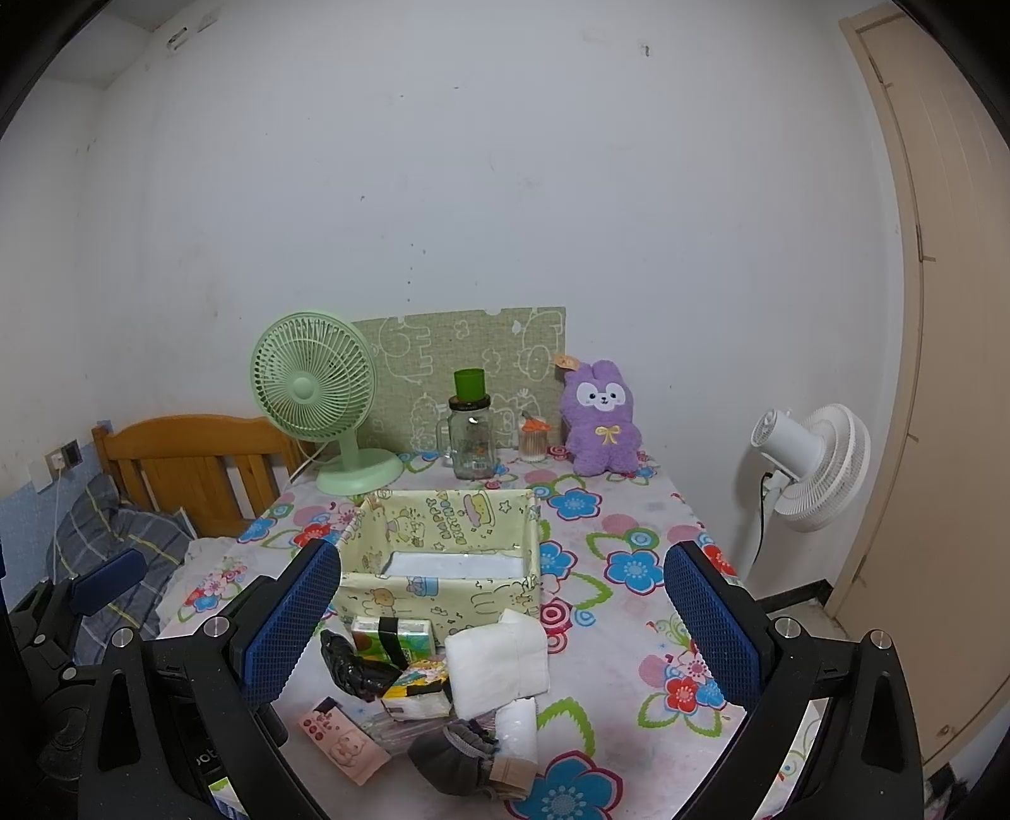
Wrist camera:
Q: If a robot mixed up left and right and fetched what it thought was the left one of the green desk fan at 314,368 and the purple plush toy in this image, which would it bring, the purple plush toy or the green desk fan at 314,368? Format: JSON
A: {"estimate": "the purple plush toy"}
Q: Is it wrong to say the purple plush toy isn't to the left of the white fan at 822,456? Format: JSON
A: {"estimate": "yes"}
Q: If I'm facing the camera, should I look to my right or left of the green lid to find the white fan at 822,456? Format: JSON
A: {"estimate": "left"}
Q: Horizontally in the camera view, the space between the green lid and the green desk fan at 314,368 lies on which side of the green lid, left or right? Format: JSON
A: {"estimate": "left"}
